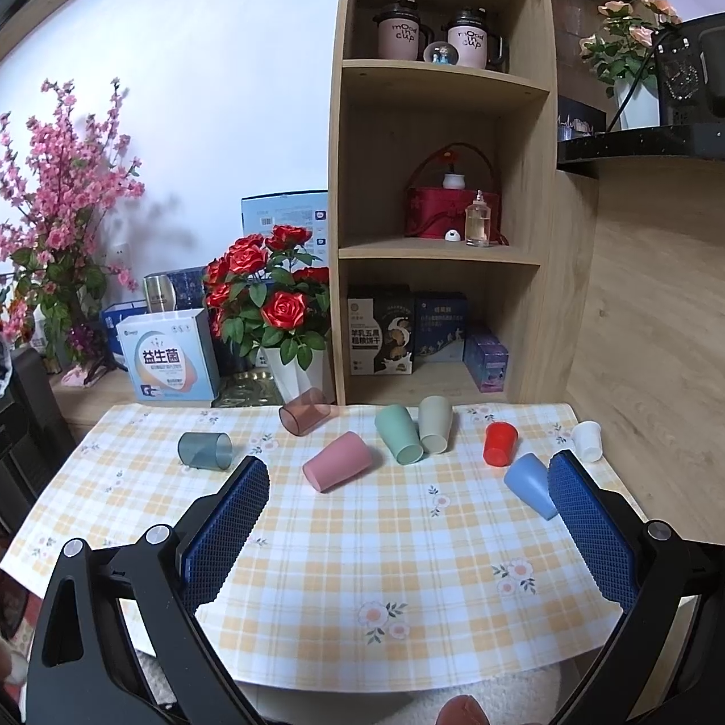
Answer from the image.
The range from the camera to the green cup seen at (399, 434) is 0.625 m.
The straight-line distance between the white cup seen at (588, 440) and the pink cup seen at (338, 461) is 0.478 m.
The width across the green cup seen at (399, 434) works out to 0.068 m.
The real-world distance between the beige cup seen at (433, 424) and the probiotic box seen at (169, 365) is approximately 0.692 m.
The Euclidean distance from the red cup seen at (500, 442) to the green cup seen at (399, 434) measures 0.185 m.
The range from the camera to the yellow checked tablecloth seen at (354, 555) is 0.446 m.
